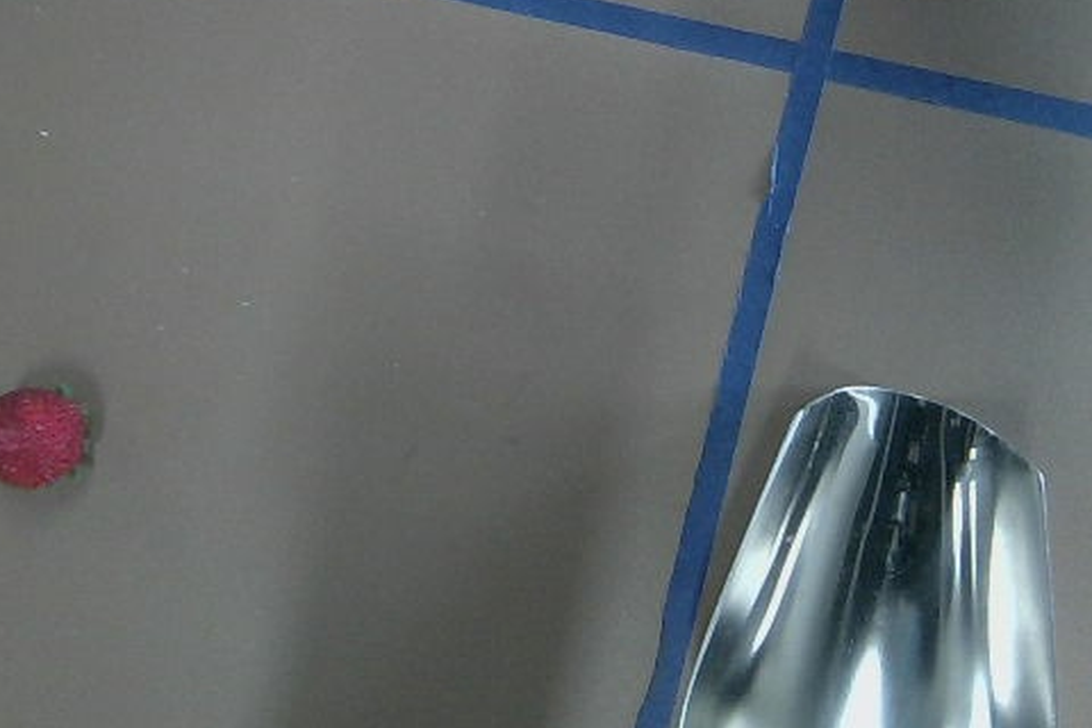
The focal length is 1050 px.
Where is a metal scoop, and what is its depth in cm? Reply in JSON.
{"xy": [877, 654], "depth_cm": 29.6}
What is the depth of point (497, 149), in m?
0.34
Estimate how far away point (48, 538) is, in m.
0.34
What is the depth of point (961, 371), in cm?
32.0
